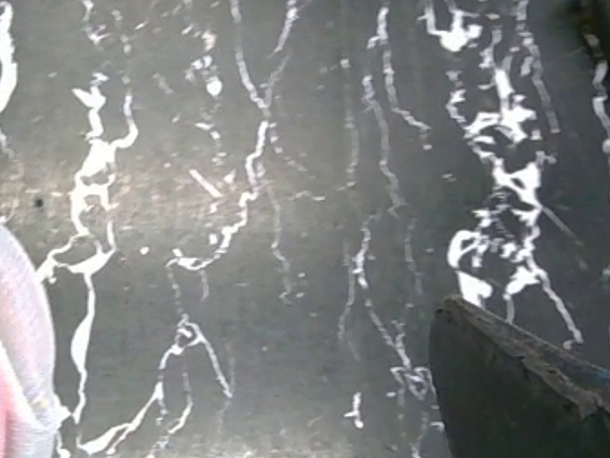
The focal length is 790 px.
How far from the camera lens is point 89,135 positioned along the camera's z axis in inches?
13.03

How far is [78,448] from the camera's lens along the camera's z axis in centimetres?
31.8

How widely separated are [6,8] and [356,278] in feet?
0.656

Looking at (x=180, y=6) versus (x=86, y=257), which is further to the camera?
(x=180, y=6)

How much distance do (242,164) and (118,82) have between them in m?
0.067

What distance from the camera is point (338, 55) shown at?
0.386 m

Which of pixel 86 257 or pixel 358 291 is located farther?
pixel 358 291

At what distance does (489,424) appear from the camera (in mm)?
124

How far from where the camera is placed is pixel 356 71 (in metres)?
0.389

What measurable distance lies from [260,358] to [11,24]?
0.598 ft

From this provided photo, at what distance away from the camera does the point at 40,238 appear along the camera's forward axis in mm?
319

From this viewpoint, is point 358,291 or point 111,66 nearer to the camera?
point 111,66

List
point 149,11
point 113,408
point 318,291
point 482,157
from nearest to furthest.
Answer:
point 113,408
point 149,11
point 318,291
point 482,157

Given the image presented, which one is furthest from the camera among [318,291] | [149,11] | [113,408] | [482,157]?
[482,157]

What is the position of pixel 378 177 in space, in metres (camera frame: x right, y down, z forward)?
(0.034, -0.025, 0.389)

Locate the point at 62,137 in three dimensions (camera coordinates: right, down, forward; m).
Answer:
(-0.104, -0.039, 0.326)

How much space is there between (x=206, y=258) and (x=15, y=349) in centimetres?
12.1

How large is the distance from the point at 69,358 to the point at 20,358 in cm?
8.3

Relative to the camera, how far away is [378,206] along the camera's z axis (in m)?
0.387

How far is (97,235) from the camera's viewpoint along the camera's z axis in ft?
1.079

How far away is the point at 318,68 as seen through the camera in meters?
0.380

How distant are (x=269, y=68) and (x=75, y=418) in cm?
18.1

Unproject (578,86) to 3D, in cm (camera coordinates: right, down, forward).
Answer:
(14.6, -7.8, 44.5)
